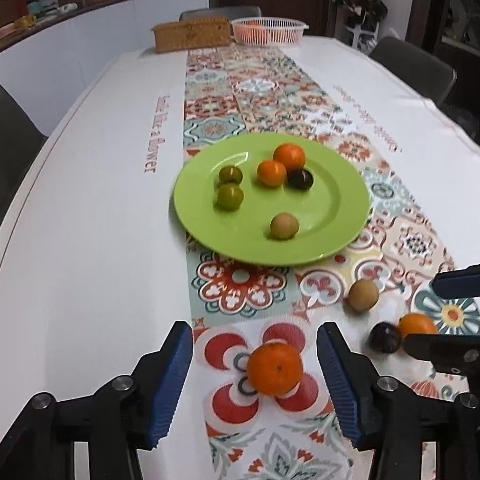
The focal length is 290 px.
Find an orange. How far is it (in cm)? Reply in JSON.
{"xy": [275, 368], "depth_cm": 19.1}
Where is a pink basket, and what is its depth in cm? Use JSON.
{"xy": [270, 29], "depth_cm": 72.3}
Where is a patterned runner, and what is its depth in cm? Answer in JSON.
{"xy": [258, 88], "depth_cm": 54.0}
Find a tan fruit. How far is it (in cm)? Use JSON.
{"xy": [364, 295], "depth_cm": 23.6}
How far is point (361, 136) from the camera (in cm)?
43.0
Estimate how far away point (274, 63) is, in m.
0.659
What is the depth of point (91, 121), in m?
0.483
